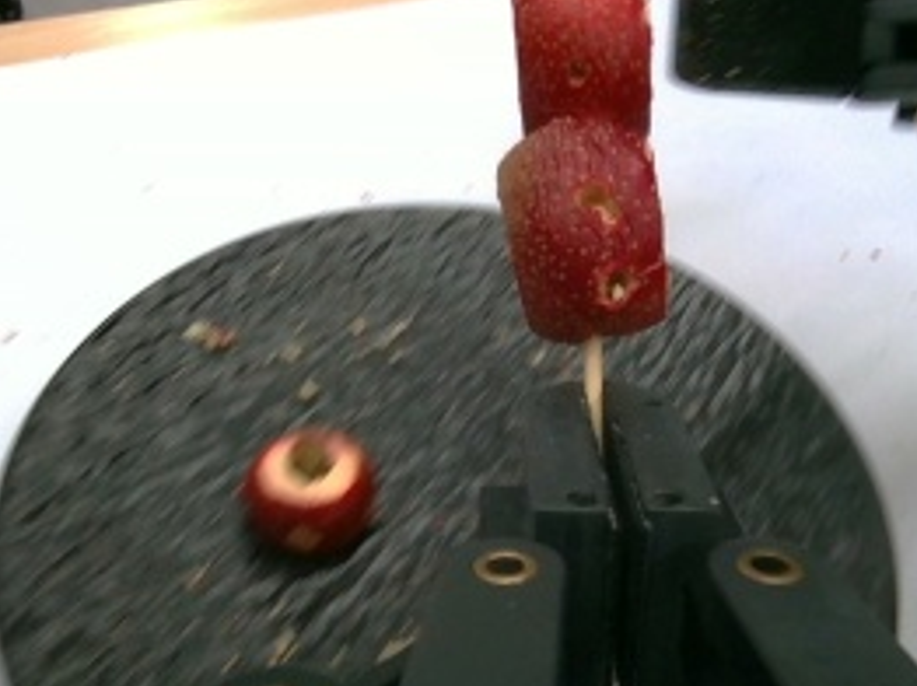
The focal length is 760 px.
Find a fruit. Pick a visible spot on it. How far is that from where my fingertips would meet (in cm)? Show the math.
Where the fingertips would meet: pixel (579, 453), depth ≈ 11.4 cm
Fruit: pixel (579, 183), depth ≈ 8.2 cm
Ahead = object depth − fingertip depth = 8.2 − 11.4 = -3.2 cm
Right of the fingertips ≈ -0.3 cm
Down from the fingertips ≈ -3.1 cm
Total distance = √(ahead² + right² + down²) = √((-3.2)² + (-0.3)² + (-3.1)²) = 4.5 cm
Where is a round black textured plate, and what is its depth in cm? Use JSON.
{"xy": [386, 351], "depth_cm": 22.4}
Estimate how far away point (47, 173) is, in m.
0.280
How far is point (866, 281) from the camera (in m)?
0.300
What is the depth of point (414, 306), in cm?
23.7
